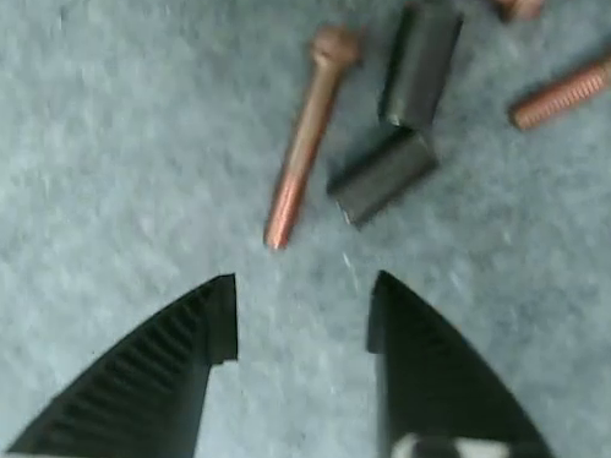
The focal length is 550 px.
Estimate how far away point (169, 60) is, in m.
0.185
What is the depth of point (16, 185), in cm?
19.9
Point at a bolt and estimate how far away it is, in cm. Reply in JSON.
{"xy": [303, 142], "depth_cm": 18.0}
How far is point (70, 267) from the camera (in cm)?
20.6
